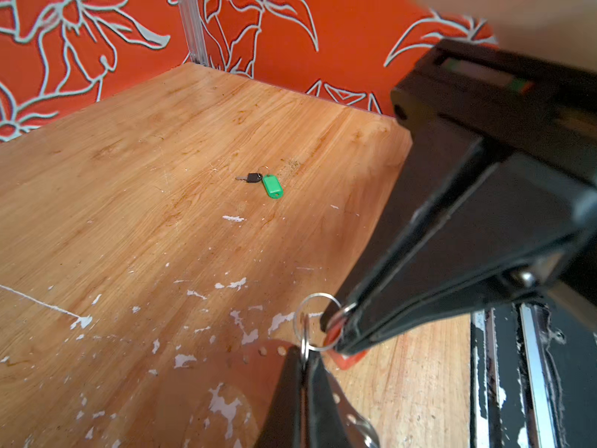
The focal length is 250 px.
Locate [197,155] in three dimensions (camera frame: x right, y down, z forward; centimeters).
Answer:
(-16.8, -10.7, 42.0)

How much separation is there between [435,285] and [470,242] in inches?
0.58

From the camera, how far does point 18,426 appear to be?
197 mm

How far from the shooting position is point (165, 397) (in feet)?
0.696

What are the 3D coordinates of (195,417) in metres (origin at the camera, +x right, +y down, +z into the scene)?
(-0.082, 0.144, 0.205)

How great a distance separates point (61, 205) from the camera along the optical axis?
1.099 feet

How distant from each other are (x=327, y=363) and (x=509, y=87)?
8.93 inches

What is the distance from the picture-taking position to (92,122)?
1.523ft

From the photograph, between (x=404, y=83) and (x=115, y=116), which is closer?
(x=404, y=83)

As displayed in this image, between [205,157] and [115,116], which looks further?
[115,116]

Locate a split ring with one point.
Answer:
(295, 322)

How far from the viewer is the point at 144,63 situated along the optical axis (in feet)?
1.991

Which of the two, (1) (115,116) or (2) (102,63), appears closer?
(1) (115,116)

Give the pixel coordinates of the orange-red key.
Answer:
(349,358)

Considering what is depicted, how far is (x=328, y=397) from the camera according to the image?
71 mm

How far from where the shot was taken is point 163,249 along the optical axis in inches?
11.85

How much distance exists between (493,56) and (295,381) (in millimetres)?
114

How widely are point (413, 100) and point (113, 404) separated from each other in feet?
0.940

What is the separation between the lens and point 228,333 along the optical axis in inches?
9.66
